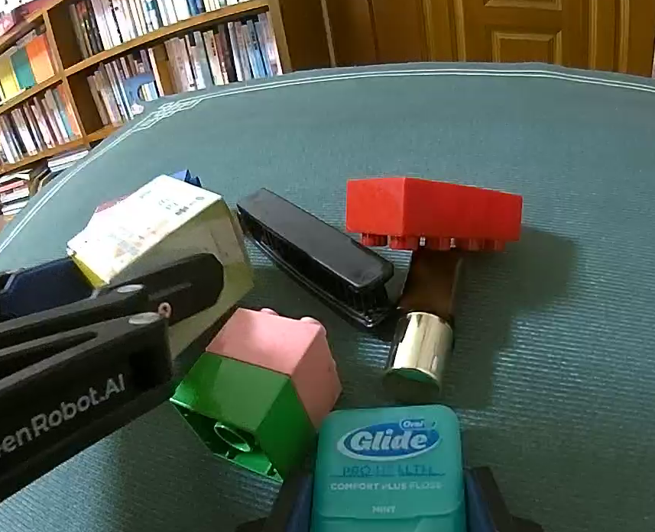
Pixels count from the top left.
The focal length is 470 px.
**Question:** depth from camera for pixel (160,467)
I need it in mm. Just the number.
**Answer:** 142

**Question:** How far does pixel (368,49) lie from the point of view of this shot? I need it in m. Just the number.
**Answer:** 1.201

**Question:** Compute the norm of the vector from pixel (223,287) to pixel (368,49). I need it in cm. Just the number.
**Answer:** 121.0

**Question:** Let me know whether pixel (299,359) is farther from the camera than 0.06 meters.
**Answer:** Yes

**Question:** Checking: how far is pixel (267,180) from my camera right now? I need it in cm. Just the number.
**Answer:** 29.6

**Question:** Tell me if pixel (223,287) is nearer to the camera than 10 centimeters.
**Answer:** No

